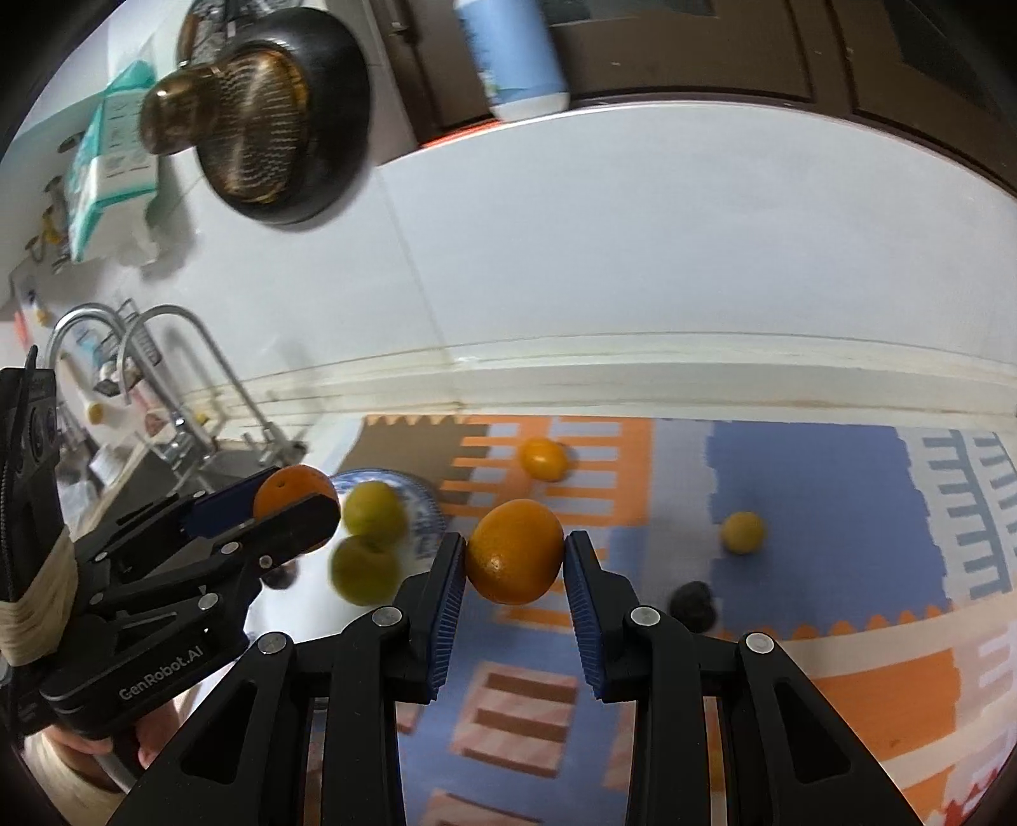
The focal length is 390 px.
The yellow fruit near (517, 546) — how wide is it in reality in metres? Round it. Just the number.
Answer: 0.03
